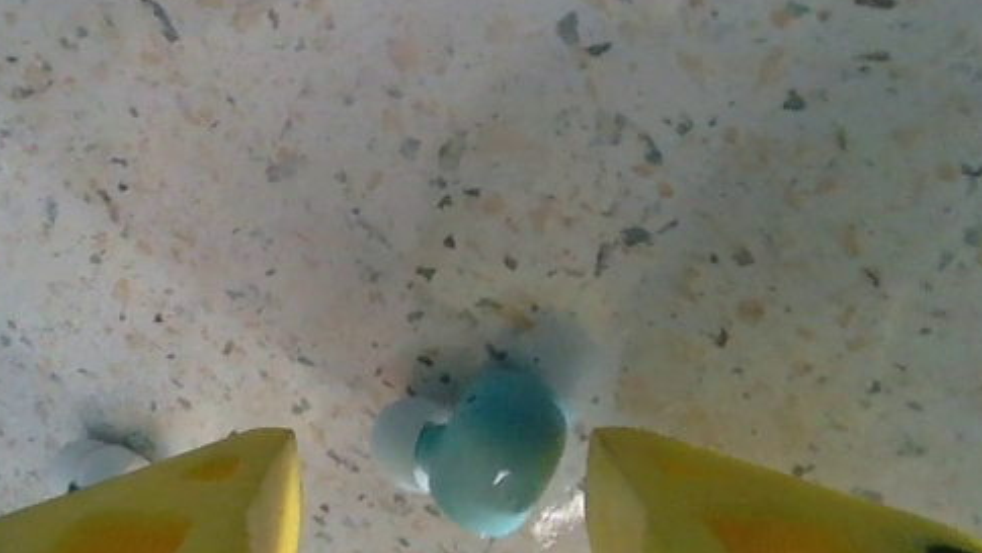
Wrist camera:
Operator: Which thirds line would the white bud at column 100, row 458 have to cross the centre of the frame to reach: right or left?
(A) right
(B) left
Robot: A
Operator: Holding the gripper still, which way must the white bud at column 100, row 458 be shifted, right or left as the camera sees it, to end up at the gripper?
(A) right
(B) left
Robot: A
